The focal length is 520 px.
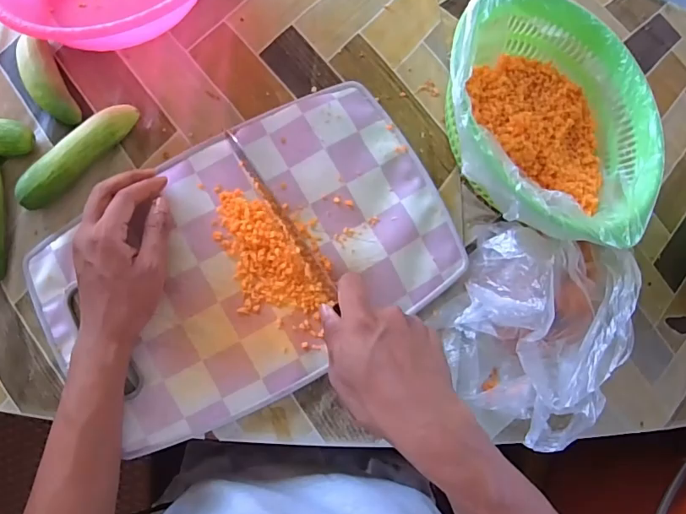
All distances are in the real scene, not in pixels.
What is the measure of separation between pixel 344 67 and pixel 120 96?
22.0 centimetres

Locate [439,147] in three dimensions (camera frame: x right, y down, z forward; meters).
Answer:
(0.099, -0.106, 0.503)

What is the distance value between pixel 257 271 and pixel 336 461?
230 millimetres

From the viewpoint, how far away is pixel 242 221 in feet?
1.408

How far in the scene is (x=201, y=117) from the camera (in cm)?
45.4

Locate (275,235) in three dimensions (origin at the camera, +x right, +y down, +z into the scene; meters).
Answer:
(-0.056, -0.018, 0.431)

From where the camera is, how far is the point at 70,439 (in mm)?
333

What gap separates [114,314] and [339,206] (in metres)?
0.210

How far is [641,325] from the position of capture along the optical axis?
1.739 ft

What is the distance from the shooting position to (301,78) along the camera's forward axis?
482mm

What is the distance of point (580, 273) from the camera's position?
0.461 metres

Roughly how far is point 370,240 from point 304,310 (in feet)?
0.271

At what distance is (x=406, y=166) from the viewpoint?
0.467m

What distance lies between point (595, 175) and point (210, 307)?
0.393m

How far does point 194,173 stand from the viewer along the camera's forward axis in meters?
0.437

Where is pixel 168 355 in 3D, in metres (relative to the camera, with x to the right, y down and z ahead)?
(-0.143, 0.083, 0.409)

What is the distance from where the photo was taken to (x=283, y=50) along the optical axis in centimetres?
48.4
